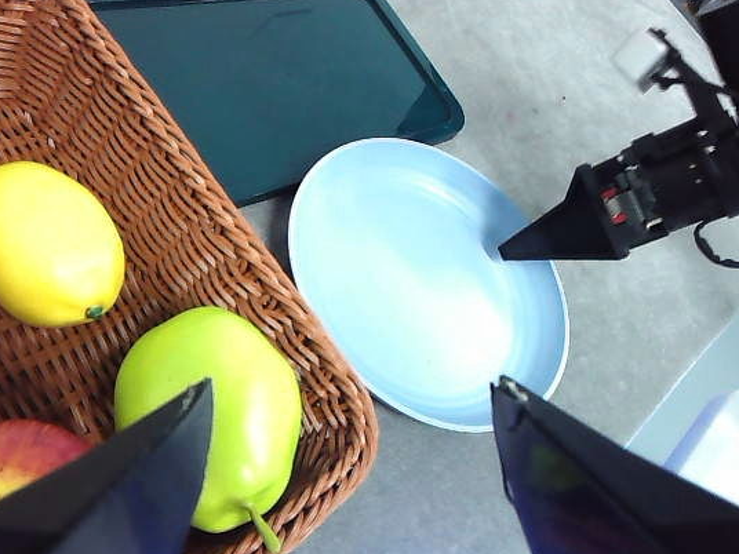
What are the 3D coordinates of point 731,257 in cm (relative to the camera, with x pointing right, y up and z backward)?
(34.4, 1.9, -60.6)

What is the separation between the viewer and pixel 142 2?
40.7 cm

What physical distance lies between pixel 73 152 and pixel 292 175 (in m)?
0.129

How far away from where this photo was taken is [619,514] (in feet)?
0.218

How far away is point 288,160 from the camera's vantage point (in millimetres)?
401

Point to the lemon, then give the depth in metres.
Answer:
(39,245), 0.242 metres

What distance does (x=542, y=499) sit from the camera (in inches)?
3.28

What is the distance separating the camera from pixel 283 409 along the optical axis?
0.773 feet

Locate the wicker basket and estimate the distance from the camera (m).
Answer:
[0, 65], 0.315 m

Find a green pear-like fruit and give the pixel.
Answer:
(248,403)

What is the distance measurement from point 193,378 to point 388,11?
0.407 meters

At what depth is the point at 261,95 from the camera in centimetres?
41.8

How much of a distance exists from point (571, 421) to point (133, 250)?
0.883ft

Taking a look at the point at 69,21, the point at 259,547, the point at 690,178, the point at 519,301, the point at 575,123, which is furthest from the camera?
the point at 575,123

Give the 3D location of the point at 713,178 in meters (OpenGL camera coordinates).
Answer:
(0.178, 0.051, -0.331)

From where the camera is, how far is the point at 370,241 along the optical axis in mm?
404

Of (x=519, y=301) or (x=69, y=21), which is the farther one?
(x=519, y=301)

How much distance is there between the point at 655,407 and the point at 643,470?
0.429 metres

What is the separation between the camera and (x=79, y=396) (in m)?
0.275

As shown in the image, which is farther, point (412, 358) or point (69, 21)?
point (412, 358)
